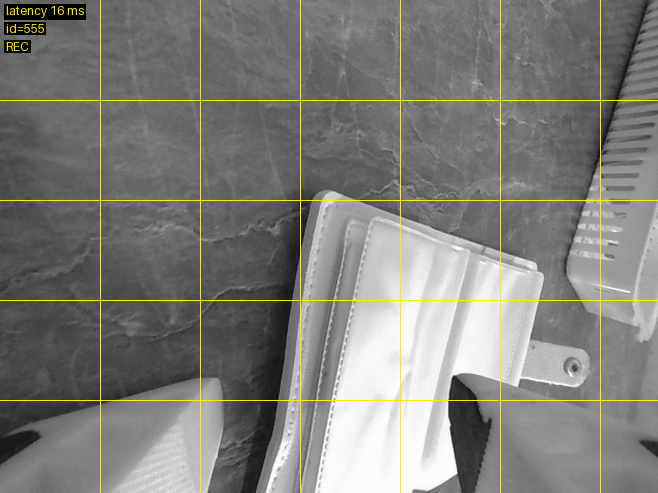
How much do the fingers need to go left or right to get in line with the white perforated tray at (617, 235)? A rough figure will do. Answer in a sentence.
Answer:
To line the gripper up with the white perforated tray at (617, 235), it needs to move 18 centimeters right.
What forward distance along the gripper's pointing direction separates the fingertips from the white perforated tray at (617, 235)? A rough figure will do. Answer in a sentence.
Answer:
The white perforated tray at (617, 235) lies ahead of the gripper tips, along the gripper axis, by 16 centimeters.
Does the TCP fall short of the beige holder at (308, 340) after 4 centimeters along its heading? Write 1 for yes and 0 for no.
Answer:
0
